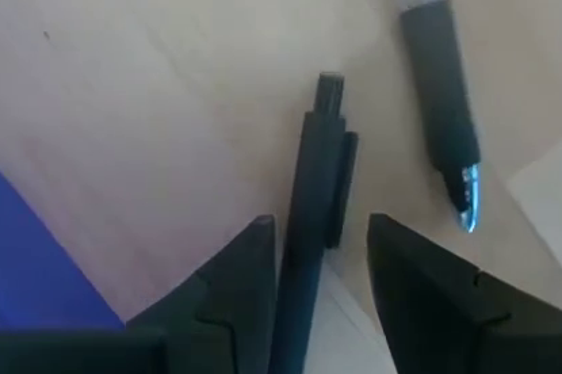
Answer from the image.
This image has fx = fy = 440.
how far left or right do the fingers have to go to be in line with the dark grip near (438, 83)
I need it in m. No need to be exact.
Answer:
0.03 m to the right, roughly.
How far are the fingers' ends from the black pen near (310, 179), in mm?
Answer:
The black pen near (310, 179) is 16 mm away.
